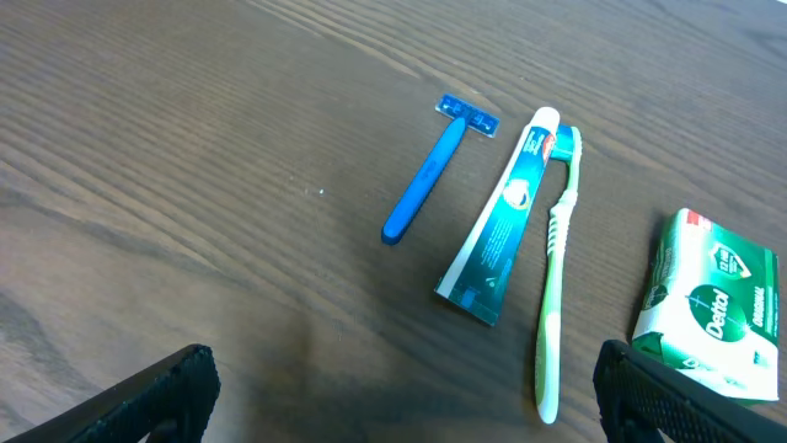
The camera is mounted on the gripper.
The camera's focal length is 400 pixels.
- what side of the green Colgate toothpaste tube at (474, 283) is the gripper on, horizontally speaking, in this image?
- left
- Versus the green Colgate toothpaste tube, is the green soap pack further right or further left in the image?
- right
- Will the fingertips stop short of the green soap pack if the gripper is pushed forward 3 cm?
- yes
